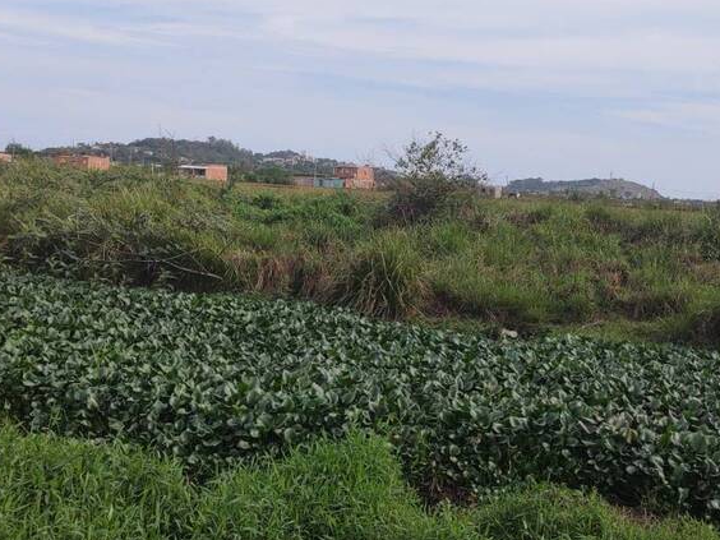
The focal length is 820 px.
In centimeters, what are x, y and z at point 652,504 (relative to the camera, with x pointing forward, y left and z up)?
(459, -164, -131)

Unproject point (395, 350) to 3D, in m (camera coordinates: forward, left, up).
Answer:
(7.06, -0.30, -0.69)

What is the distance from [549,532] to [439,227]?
968 centimetres

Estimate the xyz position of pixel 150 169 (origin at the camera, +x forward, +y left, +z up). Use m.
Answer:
(16.02, 4.09, 1.96)

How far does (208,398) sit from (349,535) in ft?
5.07

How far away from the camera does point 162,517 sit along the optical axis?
372 centimetres

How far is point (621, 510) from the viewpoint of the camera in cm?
454

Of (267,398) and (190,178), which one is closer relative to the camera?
(267,398)

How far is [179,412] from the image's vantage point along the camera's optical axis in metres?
4.87

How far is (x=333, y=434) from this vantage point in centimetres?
479

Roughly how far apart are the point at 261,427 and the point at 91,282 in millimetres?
6787

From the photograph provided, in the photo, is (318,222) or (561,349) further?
(318,222)

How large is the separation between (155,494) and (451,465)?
176 cm

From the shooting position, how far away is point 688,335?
10.2 metres

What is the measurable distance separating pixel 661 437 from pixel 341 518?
2112mm

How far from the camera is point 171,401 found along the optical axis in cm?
496

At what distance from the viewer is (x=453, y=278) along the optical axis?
11.3 meters

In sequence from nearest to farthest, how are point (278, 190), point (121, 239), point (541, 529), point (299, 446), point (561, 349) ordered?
point (541, 529), point (299, 446), point (561, 349), point (121, 239), point (278, 190)

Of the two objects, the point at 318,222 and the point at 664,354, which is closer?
the point at 664,354

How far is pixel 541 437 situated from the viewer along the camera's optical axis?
489 cm

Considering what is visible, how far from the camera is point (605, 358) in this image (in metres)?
7.54

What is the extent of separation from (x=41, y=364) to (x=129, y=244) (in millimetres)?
6323

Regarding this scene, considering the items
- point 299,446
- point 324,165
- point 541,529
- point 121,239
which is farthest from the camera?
point 324,165
